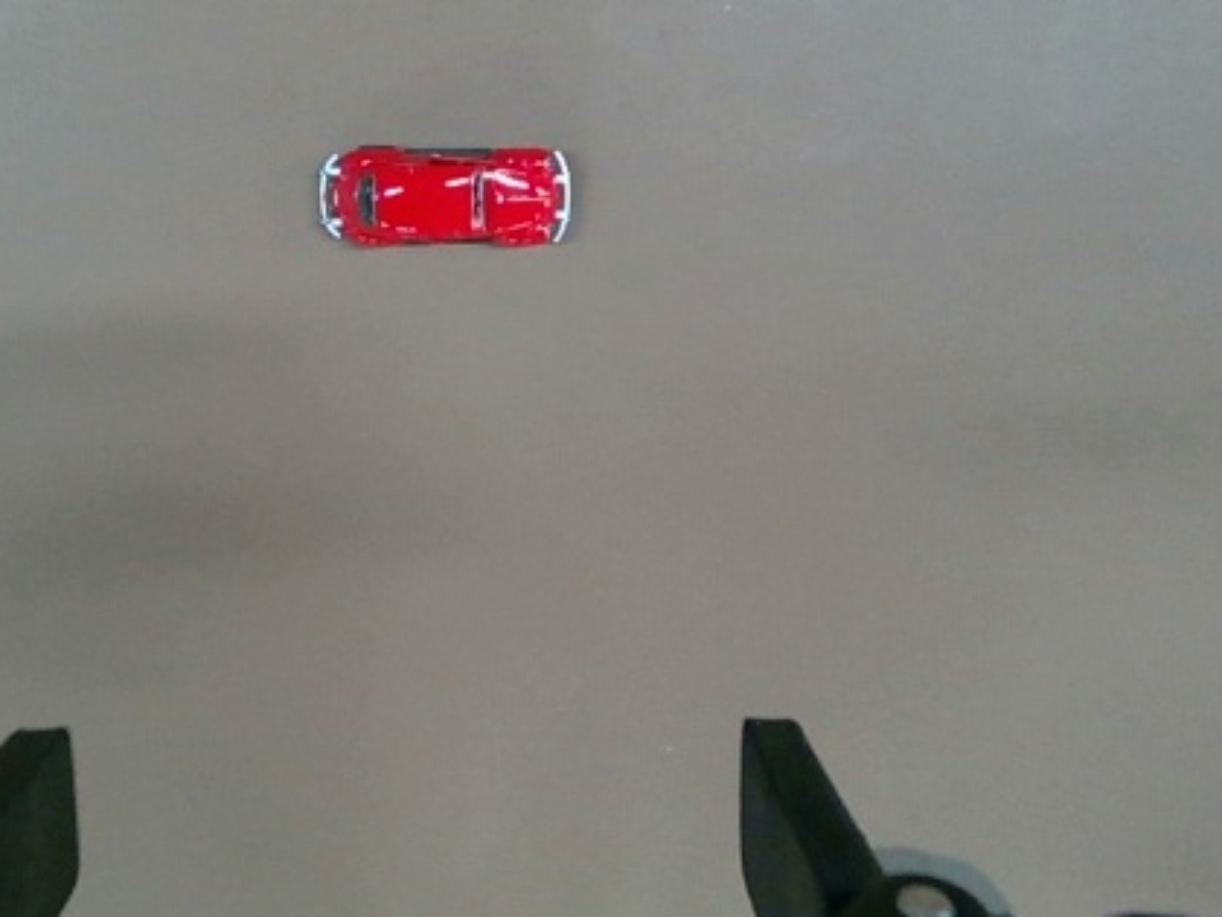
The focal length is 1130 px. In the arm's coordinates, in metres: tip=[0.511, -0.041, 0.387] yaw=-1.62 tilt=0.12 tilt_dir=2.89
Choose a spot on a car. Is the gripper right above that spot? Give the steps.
Car: pixel (382, 196)
Going straight down, the gripper lands at: (484, 277)
Gap right in the image ≈ -0.046 m
Gap up in the image ≈ 0.042 m
Image right, in the arm's axes = (cos(yaw), sin(yaw)) = (cos(-1.62), sin(-1.62)) = (-0.049, -0.999)
Image up, in the arm's axes = (-sin(yaw), cos(yaw)) = (0.999, -0.049)
Move = gap right * image right + gap up * image up = -0.046 * (-0.049, -0.999) + 0.042 * (0.999, -0.049) = (0.044, 0.044) m
Goal = tip + move = (0.511, -0.041) + (0.044, 0.044) = (0.555, 0.003) m
Distance to move = sqrt(0.044^2 + 0.044^2) = 0.062 m
Lined up (within 0.02 m)? 0.062 >= 0.02, so no
